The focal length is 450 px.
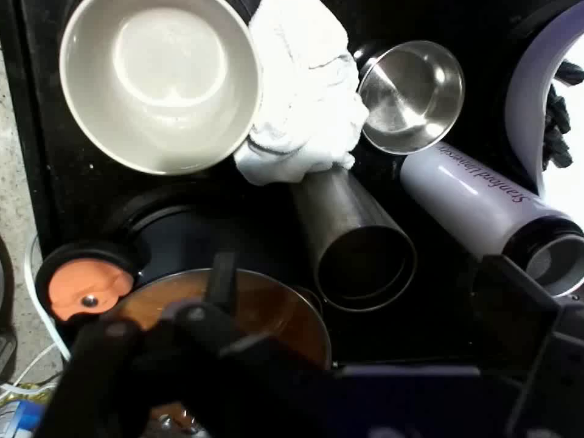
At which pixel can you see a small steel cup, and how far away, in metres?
(415, 78), 0.480 metres

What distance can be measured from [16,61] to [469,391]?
18.14 inches

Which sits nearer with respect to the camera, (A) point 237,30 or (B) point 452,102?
(A) point 237,30

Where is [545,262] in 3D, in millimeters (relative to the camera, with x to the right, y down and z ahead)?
(198, 34, 360)

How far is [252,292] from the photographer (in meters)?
0.386

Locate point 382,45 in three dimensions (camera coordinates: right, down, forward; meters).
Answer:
(0.092, -0.177, 0.461)

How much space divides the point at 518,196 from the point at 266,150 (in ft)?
0.751

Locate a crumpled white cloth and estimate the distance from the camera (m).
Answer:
[302, 91], 0.429 m

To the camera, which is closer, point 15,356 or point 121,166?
point 121,166

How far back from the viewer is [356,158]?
0.510 meters

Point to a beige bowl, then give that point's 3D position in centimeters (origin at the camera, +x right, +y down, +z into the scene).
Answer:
(171,61), at (-11.1, -14.6, 40.8)

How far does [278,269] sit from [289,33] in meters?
0.216

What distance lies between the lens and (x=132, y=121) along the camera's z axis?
40.4cm

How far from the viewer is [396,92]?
483 millimetres

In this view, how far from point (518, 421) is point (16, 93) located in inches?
18.66

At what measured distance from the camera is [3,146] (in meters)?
0.477

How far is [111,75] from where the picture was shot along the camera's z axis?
1.284ft

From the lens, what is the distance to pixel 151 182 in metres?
0.480

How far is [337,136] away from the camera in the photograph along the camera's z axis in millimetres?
448

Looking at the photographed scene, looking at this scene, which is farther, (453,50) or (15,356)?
(15,356)
